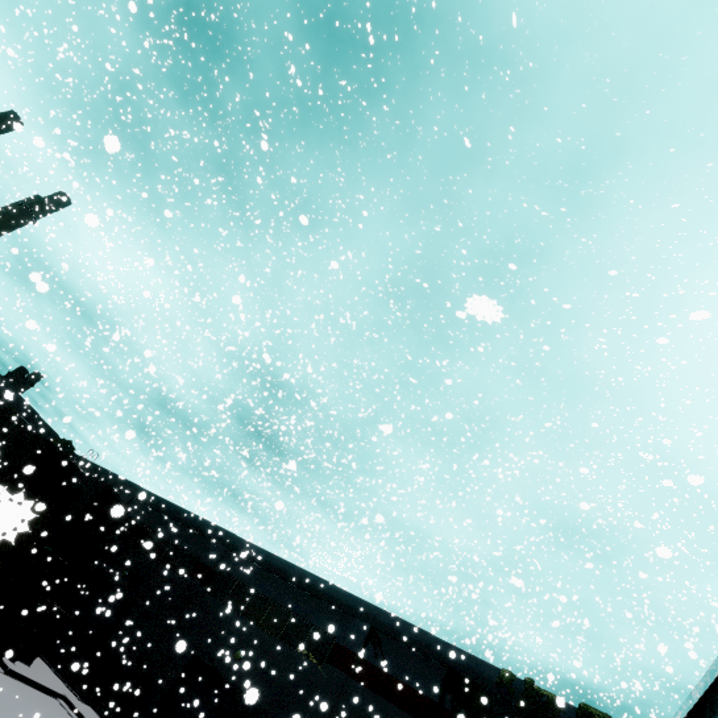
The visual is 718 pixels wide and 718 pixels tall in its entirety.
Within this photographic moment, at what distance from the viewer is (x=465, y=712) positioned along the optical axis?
18754 millimetres

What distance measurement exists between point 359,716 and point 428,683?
11.7 feet

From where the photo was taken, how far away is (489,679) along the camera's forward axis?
19371mm

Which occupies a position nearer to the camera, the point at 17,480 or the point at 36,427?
the point at 17,480

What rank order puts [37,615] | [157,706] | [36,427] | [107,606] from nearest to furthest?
[37,615]
[157,706]
[107,606]
[36,427]

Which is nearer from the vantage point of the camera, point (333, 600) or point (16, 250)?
point (16, 250)

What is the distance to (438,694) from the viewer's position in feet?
63.9

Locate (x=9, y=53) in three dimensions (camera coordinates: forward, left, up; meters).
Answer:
(7.73, 6.48, 5.64)

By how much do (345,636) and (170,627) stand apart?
35.6 feet

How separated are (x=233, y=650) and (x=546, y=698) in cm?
1573

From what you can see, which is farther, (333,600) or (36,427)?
(36,427)

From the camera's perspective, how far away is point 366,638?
71.8 feet

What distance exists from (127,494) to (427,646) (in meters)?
25.8

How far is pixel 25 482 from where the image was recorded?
2462cm

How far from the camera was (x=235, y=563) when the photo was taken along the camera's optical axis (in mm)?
27002

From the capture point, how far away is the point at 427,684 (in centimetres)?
1987

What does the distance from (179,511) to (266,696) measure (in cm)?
1457

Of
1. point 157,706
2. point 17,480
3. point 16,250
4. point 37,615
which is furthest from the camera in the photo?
point 17,480

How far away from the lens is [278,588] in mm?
25082

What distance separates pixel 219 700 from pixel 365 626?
8.51 meters

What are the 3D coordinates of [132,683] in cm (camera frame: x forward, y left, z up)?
(2261, 1243, -1779)

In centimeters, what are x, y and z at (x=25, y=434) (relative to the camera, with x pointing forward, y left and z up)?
(2439, 1969, -450)

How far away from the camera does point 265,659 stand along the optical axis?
22164 millimetres
